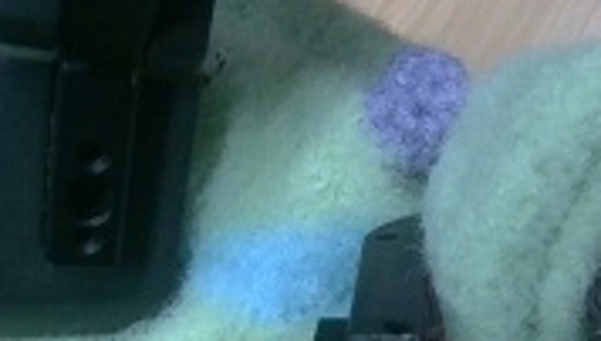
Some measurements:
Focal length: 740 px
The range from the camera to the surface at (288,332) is 10.2 cm.
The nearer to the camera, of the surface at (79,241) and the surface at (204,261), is the surface at (79,241).
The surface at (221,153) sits 13.2 cm from the camera.
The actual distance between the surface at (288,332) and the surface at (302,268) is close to 0.9 cm.
